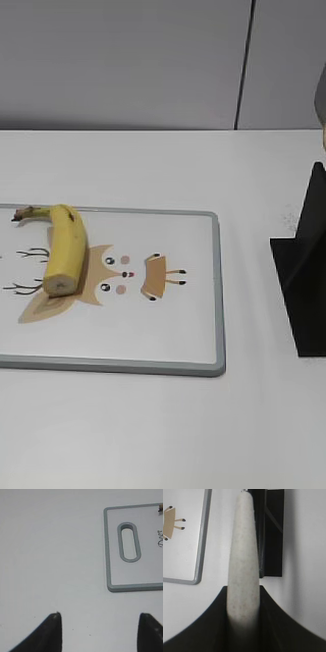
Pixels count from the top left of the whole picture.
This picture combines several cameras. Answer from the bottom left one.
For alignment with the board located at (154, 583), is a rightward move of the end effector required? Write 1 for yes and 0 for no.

1

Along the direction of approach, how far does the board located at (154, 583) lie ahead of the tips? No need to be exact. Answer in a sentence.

Looking down the gripper's axis, the fingertips are behind the board located at (154, 583) by 10 in.

